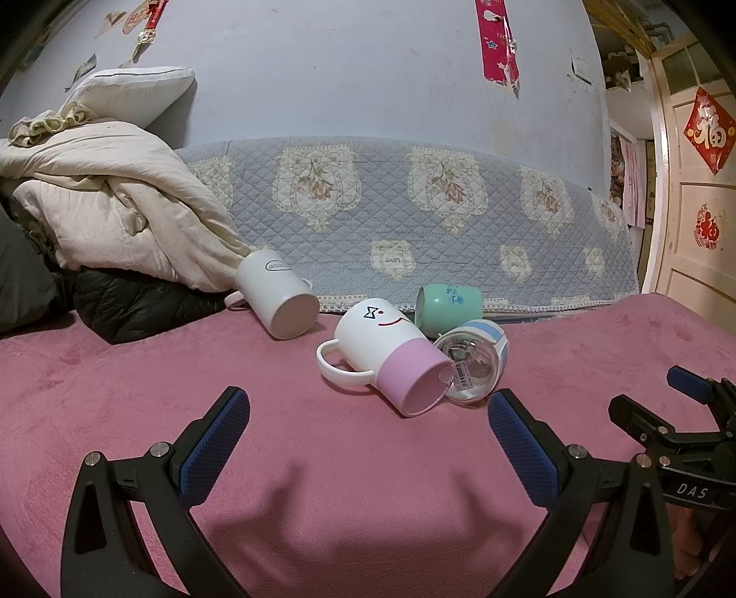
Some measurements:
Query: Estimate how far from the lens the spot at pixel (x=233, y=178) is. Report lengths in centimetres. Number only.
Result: 55
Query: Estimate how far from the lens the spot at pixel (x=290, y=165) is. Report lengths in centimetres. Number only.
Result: 56
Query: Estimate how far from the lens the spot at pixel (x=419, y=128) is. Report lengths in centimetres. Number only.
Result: 61
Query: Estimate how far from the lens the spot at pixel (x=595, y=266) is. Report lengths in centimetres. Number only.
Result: 59
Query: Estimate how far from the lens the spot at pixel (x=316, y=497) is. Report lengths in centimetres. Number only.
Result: 15
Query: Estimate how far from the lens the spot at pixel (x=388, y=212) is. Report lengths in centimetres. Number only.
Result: 58
